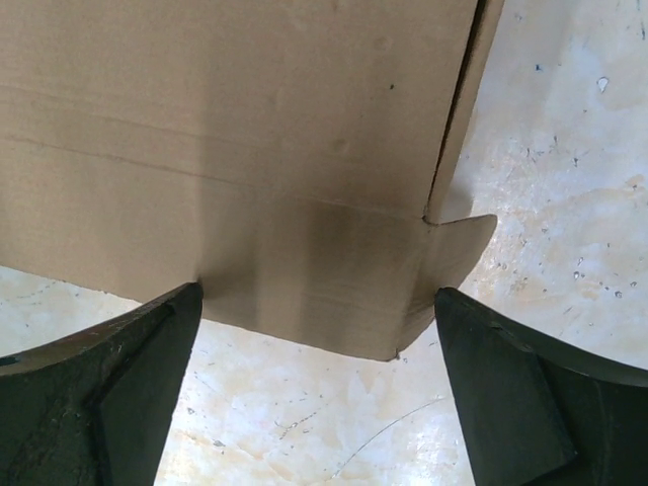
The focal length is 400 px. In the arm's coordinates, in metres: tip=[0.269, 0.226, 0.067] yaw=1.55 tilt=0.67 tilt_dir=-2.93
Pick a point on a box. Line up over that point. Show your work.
Box: pixel (257, 149)
Spot straight below the gripper: (314, 299)
Gap right in the picture ≈ -0.015 m
Gap up in the picture ≈ 0.055 m
Picture right, in the arm's axes = (cos(yaw), sin(yaw)) = (cos(1.55), sin(1.55)) = (0.021, 1.000)
Picture up, in the arm's axes = (-sin(yaw), cos(yaw)) = (-1.000, 0.021)
Move = gap right * picture right + gap up * picture up = -0.015 * (0.021, 1.000) + 0.055 * (-1.000, 0.021) = (-0.055, -0.014) m
Target = tip + move = (0.269, 0.226) + (-0.055, -0.014) = (0.214, 0.212) m
Length of the move = sqrt((-0.055)^2 + (-0.014)^2) = 0.057 m
Lined up before the move (within 0.02 m)? 0.057 >= 0.02, so no
